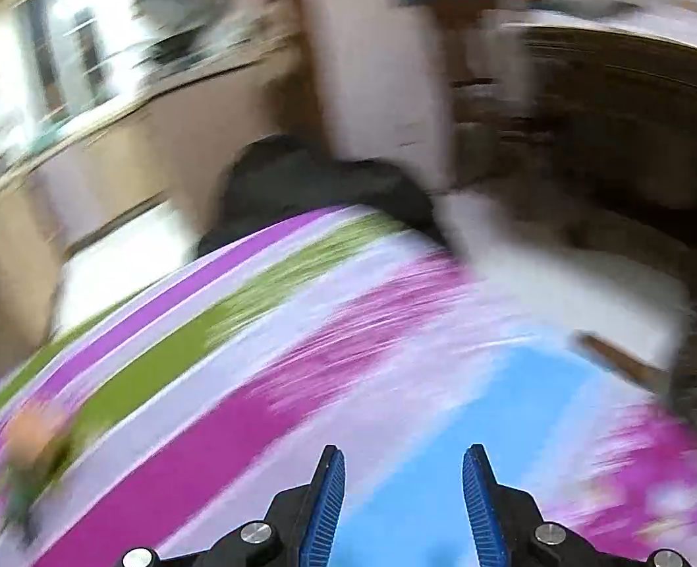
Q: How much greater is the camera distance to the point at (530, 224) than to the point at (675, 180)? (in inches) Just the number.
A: 18.8
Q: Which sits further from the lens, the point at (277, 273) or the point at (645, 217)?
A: point at (645, 217)
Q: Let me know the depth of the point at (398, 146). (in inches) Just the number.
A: 62.0
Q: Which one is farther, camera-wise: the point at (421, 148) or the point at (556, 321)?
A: point at (421, 148)
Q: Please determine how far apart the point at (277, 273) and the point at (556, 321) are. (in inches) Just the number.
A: 33.2
